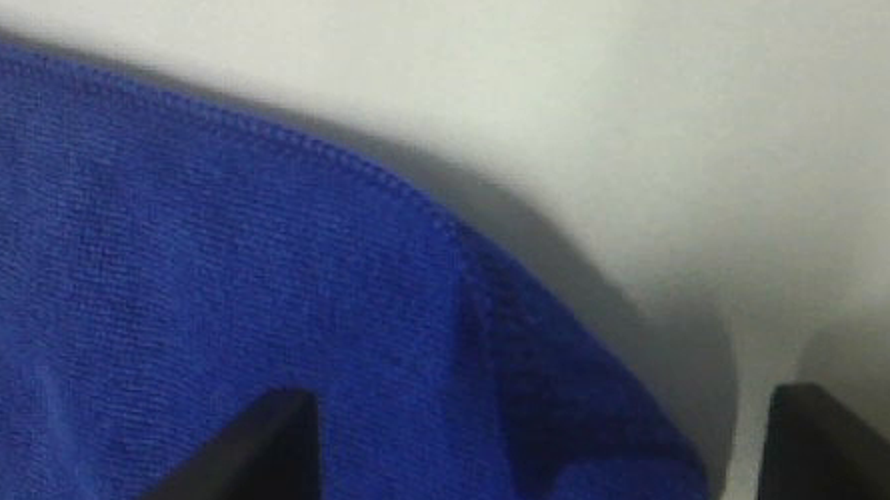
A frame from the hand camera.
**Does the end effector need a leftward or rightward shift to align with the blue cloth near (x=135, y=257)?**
Left

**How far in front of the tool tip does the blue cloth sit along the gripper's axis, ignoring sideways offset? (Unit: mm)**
51 mm

